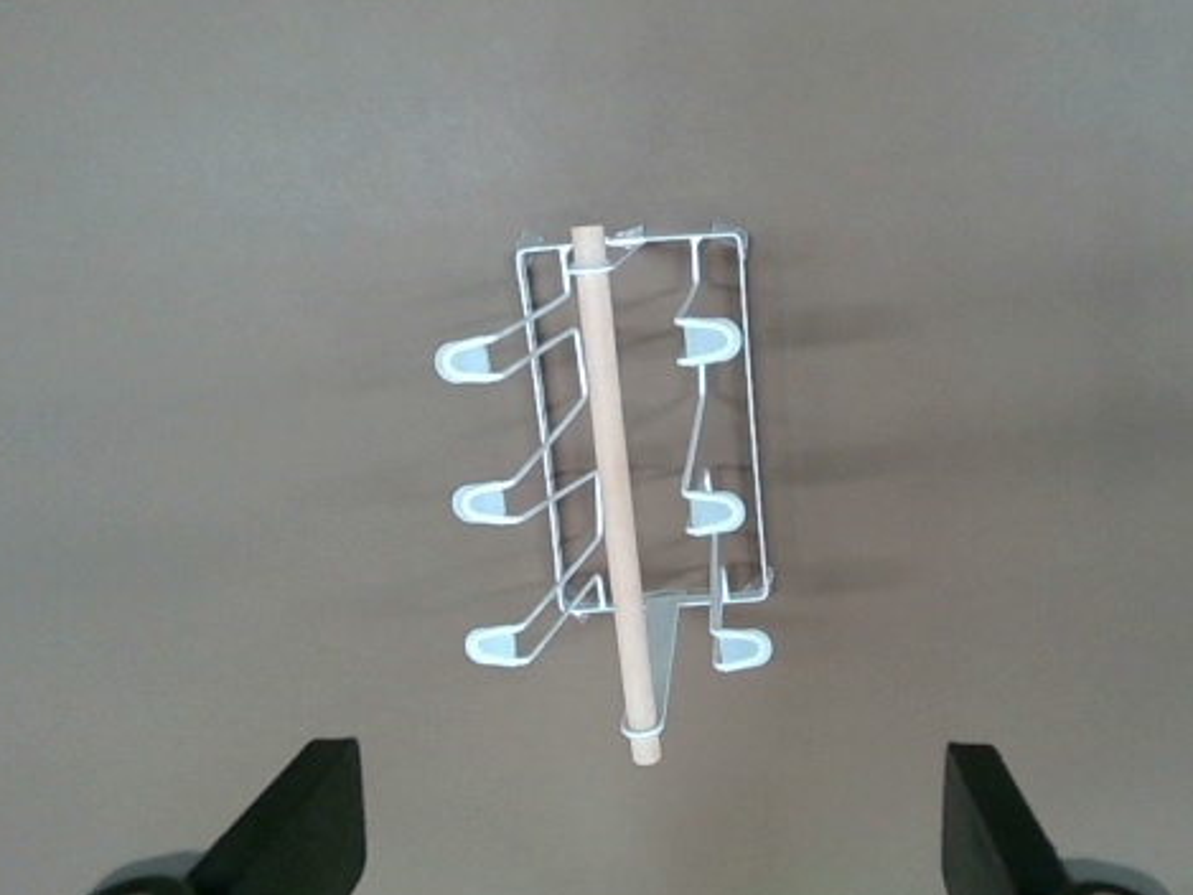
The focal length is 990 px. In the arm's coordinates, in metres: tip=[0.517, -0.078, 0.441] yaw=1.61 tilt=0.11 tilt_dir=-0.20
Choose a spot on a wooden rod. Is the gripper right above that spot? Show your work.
Wooden rod: at (596, 316)
Where the gripper would land: (716, 392)
Gap right in the picture ≈ -0.045 m
Gap up in the picture ≈ 0.061 m
Picture right, in the arm's axes = (cos(yaw), sin(yaw)) = (cos(1.61), sin(1.61)) = (-0.039, 0.999)
Picture up, in the arm's axes = (-sin(yaw), cos(yaw)) = (-0.999, -0.039)
Move = gap right · picture right + gap up · picture up = -0.045 · (-0.039, 0.999) + 0.061 · (-0.999, -0.039) = (-0.059, -0.047) m
Goal = tip + move = (0.517, -0.078) + (-0.059, -0.047) = (0.458, -0.125) m
Distance to move = √((-0.059)² + (-0.047)²) = 0.075 m
Lined up (within 0.02 m)? 0.075 ≥ 0.02, so no
